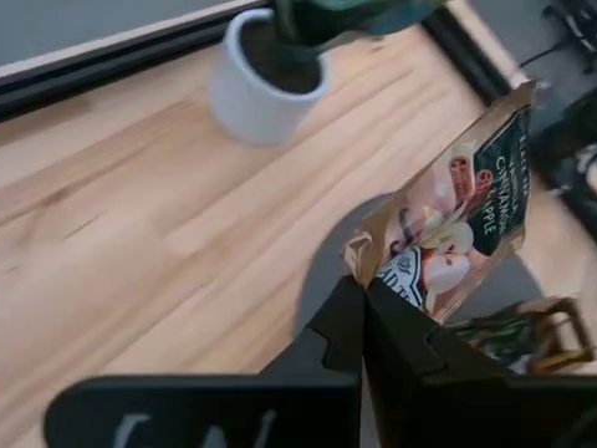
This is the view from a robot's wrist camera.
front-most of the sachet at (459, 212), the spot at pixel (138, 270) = sachet at (459, 212)
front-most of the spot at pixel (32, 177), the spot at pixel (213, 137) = spot at pixel (32, 177)
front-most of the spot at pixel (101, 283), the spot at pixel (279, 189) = spot at pixel (101, 283)
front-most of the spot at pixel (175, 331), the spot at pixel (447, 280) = spot at pixel (447, 280)
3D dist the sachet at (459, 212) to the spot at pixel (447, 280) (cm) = 2.1
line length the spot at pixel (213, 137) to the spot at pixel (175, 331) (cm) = 17.4
